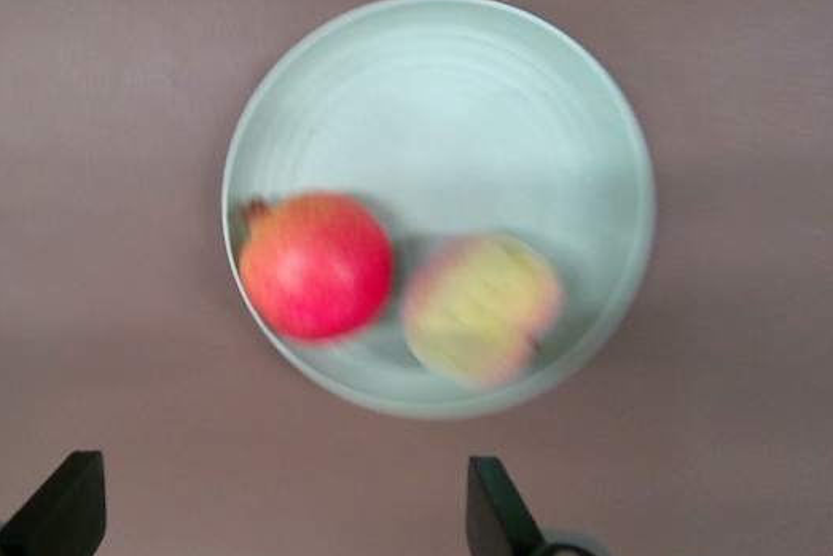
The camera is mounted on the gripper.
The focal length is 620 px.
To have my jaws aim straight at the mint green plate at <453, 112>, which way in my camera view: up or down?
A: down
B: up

B

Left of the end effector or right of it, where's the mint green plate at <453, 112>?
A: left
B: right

B

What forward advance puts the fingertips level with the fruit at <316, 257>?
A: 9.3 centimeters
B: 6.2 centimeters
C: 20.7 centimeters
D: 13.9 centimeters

D

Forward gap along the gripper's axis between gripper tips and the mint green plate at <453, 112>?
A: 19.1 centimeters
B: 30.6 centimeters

A

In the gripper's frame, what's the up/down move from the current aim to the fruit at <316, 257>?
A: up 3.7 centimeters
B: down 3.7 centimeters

A

